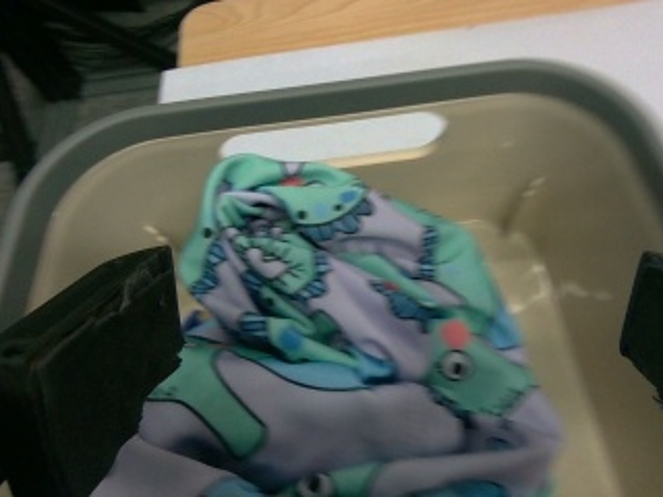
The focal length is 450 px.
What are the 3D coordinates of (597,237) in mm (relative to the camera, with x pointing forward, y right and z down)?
(154, 95, -4)

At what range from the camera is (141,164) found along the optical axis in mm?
167

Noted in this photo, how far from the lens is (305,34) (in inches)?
11.71

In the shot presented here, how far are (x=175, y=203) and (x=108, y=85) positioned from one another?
1.241 m

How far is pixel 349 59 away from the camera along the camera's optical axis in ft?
0.890

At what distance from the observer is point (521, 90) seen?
149 mm

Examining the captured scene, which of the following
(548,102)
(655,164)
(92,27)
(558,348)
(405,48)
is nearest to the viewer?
(655,164)

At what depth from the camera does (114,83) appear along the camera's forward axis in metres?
1.228

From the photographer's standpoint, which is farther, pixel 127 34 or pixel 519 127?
pixel 127 34

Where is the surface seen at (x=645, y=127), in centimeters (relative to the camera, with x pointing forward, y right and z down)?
(13.0, 9.5, -3.7)

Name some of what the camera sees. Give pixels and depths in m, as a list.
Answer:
- beige tub (583, 187): 0.157 m

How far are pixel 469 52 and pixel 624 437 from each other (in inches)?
8.42

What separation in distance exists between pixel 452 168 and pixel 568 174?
4.4 cm

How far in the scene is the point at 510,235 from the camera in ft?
0.662

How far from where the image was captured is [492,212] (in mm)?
199

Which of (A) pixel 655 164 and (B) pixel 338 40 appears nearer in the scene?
(A) pixel 655 164

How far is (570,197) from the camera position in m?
0.165

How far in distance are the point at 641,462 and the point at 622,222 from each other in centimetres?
8.7
